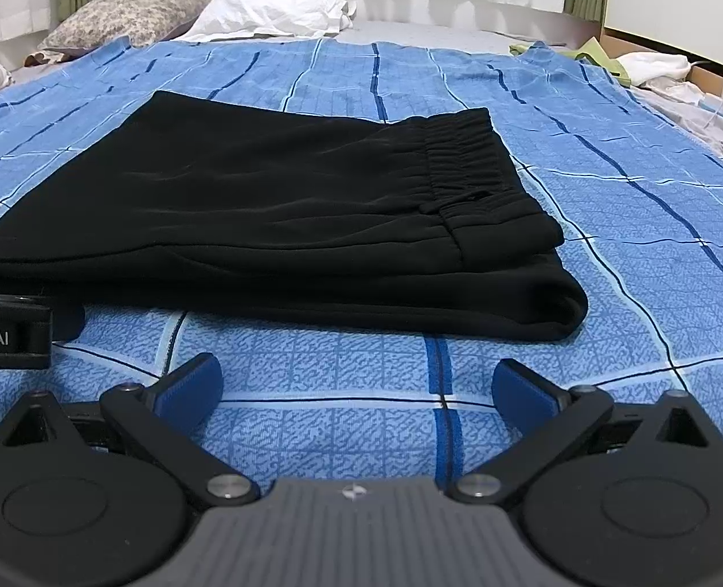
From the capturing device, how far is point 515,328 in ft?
0.531

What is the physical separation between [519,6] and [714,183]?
151.6cm

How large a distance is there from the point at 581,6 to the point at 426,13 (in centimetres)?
64.2

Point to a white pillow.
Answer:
[274,6]

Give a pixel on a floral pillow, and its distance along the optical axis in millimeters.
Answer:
(131, 12), 904 millimeters

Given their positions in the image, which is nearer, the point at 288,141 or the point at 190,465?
the point at 190,465

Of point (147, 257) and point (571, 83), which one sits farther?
point (571, 83)

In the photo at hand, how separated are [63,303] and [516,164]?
307 mm

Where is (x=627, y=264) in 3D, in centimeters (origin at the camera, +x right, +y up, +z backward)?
(14.5, 1.4, -20.1)

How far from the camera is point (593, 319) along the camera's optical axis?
0.167 metres

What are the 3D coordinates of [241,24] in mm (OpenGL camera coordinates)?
(-329, 725, -964)

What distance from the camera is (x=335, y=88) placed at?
0.462 meters

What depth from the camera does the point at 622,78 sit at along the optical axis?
74.0cm

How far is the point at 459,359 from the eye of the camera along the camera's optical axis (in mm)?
158

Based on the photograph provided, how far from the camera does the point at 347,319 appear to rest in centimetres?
15.8

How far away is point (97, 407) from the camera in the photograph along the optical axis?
0.081 m

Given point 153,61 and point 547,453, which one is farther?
point 153,61

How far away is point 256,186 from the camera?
217 millimetres

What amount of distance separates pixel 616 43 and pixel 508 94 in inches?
45.31
